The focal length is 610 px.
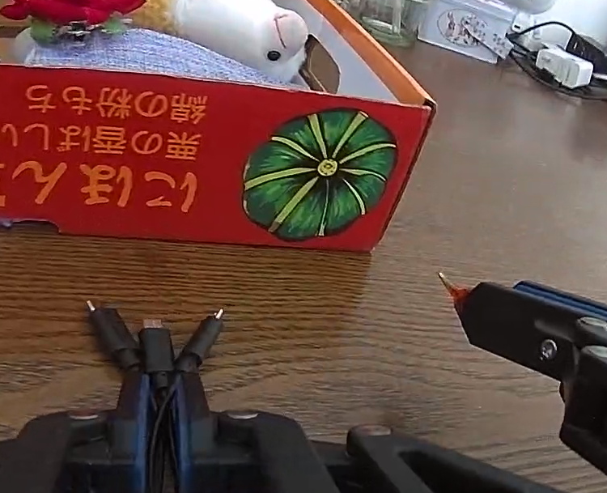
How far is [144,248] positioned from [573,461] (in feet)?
0.60

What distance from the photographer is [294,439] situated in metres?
0.10

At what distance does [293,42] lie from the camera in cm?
30.4

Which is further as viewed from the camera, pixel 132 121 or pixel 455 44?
pixel 455 44

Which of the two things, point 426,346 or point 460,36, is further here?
point 460,36

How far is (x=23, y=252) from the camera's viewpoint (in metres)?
0.20

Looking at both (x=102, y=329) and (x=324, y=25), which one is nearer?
(x=102, y=329)

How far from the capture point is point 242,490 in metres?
0.10

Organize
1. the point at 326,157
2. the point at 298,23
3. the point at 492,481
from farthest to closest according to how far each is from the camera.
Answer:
the point at 298,23
the point at 326,157
the point at 492,481

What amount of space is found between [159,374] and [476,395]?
0.12m

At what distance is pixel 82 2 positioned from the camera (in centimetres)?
22.2

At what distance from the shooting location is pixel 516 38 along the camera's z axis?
2.287 feet

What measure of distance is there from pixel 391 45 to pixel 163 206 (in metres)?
0.40

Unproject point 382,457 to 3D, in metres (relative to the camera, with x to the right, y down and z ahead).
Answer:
(0.013, 0.032, 0.088)

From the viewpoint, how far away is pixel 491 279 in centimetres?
27.7

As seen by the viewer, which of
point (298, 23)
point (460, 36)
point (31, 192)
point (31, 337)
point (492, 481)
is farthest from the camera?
point (460, 36)

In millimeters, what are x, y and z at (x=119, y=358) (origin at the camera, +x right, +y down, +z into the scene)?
(-55, 34, 175)

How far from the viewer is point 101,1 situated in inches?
9.02

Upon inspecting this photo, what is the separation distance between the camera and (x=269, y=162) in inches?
8.51

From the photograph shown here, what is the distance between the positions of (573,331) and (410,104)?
0.11 metres

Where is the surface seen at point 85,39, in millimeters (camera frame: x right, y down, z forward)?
(-89, -89, 233)

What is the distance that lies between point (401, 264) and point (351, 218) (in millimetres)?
37
